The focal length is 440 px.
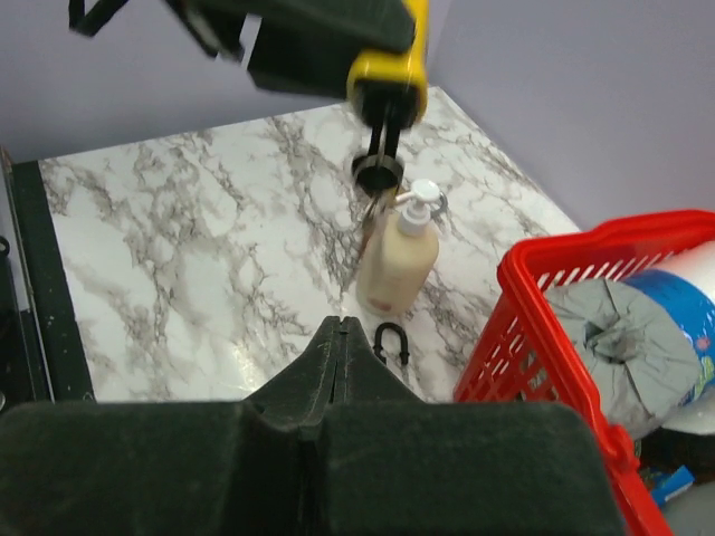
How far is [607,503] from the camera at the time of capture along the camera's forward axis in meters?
0.030

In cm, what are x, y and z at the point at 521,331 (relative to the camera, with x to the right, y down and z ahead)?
(12.0, 4.5, 32.6)

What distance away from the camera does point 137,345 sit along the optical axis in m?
0.473

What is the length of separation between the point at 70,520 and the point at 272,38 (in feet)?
0.706

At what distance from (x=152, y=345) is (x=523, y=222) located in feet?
1.816

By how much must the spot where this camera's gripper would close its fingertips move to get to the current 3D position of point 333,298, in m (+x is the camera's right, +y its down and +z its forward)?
(-0.028, 0.016, 0.402)

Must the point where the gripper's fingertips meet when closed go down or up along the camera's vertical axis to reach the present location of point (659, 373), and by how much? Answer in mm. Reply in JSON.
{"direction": "down", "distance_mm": 47}

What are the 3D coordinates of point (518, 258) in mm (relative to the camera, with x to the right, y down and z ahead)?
(113, -9, 313)

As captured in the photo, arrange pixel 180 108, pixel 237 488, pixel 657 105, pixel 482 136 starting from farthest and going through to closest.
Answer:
pixel 482 136 > pixel 180 108 > pixel 657 105 > pixel 237 488

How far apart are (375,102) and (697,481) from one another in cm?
40.4

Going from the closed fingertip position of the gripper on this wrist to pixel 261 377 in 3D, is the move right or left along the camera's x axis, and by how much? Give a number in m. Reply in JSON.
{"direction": "left", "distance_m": 0.101}

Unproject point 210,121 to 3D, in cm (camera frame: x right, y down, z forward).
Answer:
(-24.6, -24.5, 71.7)

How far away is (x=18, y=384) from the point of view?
0.427m

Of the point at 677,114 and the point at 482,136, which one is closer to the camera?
the point at 677,114

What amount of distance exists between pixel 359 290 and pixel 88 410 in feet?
1.683

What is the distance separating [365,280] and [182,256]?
0.767 feet

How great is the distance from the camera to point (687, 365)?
28.5 cm

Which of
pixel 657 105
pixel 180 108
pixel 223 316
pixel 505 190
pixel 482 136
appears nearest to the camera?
pixel 223 316

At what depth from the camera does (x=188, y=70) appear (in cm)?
64.2

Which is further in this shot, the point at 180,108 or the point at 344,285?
the point at 180,108

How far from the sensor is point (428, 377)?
510mm

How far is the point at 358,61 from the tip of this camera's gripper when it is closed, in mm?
95

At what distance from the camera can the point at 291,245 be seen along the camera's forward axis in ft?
1.928

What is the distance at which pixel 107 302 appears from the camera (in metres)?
0.497

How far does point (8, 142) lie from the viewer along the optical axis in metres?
0.601

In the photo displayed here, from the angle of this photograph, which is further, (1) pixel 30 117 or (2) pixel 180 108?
(2) pixel 180 108

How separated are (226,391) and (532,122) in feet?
2.073
